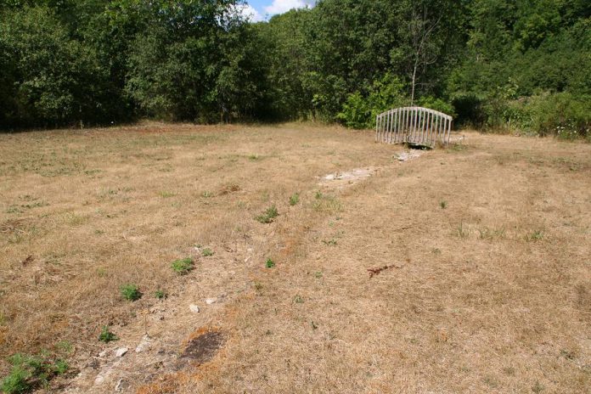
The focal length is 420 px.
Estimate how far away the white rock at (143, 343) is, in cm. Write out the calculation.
Edges: (148, 334), (137, 353)
Physical size ≈ 17.1 cm
Size in pixels = √((148 - 137)² + (353 - 334)²) = 22 px
Depth = focal length × physical size / size in pixels = 420 × 17.1 / 22 = 326.5 cm
